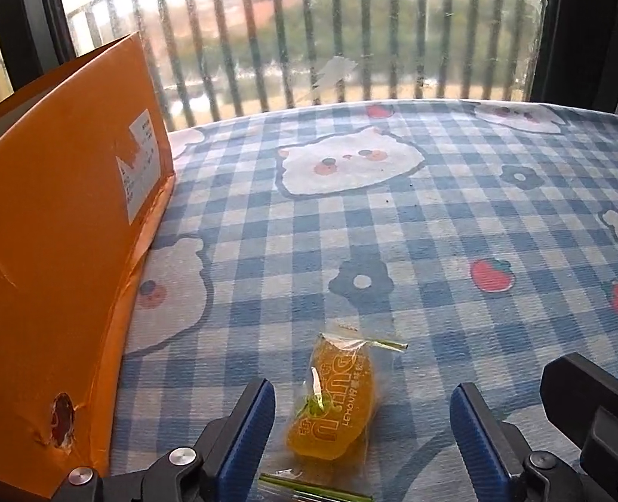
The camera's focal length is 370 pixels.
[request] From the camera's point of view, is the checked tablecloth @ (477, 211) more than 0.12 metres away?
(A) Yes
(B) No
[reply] A
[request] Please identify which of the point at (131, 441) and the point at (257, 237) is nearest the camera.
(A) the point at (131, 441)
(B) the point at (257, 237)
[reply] A
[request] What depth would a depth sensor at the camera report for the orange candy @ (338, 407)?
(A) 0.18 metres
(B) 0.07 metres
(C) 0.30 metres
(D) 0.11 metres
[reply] D
